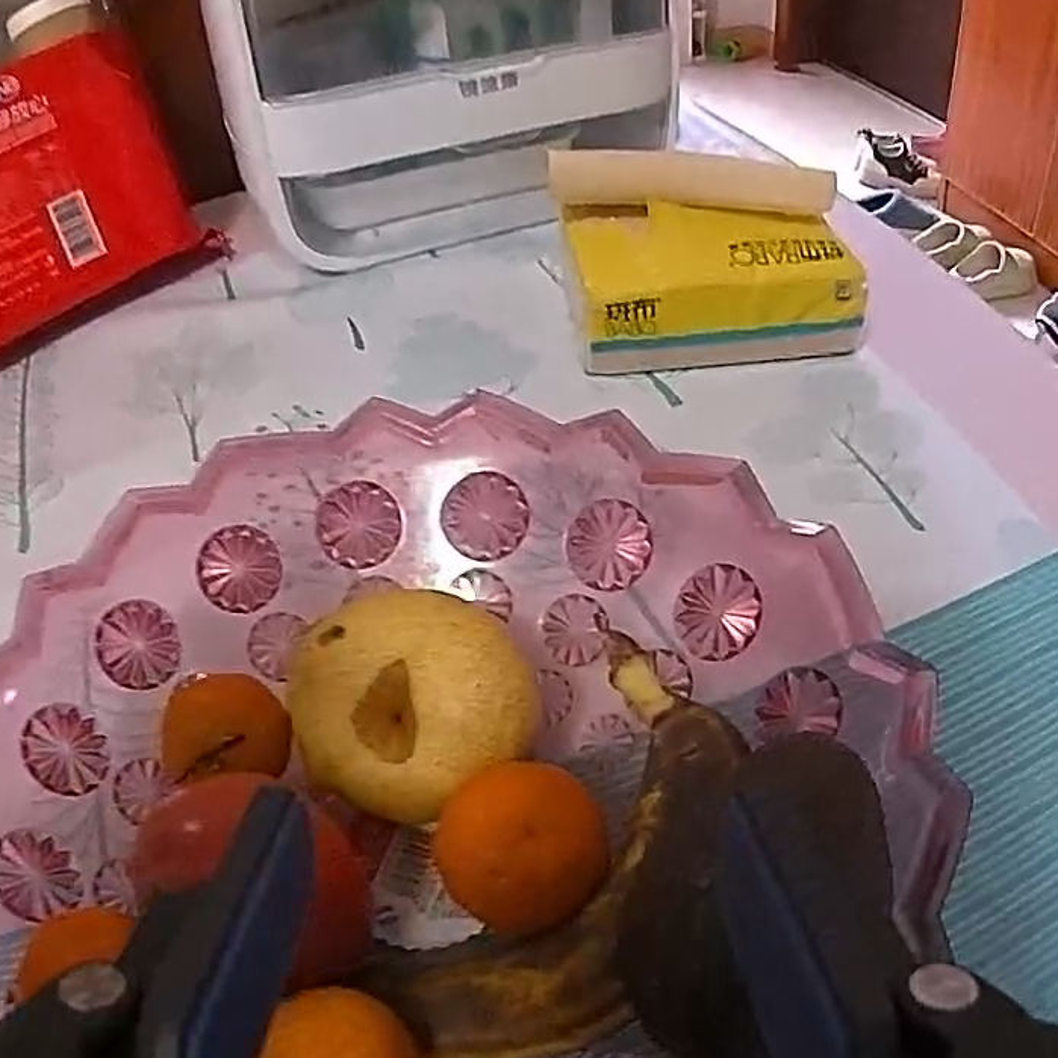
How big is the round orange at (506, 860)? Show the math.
Physical size ≈ 4.4 cm
Edges: (462, 905), (582, 784)
Size in the image = √((582 − 462)² + (905 − 784)²) = 170 px
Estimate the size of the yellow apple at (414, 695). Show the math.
Physical size ≈ 6.7 cm
Edges: (305, 763), (510, 637)
Size in the image = √((510 − 305)² + (763 − 637)²) = 241 px
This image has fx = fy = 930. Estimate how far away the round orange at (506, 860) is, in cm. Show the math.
Distance = focal length × physical size / size in the image = 930 × 4.4 / 170 = 24.1 cm
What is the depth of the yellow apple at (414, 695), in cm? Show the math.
Distance = focal length × physical size / size in the image = 930 × 6.7 / 241 = 25.9 cm
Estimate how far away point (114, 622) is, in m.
0.276
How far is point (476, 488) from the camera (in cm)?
30.7
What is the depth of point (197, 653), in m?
0.289
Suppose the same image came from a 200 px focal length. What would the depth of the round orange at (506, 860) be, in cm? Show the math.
Distance = focal length × physical size / size in the image = 200 × 4.4 / 170 = 5.2 cm
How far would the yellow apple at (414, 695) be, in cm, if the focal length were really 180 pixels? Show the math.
Distance = focal length × physical size / size in the image = 180 × 6.7 / 241 = 5.0 cm
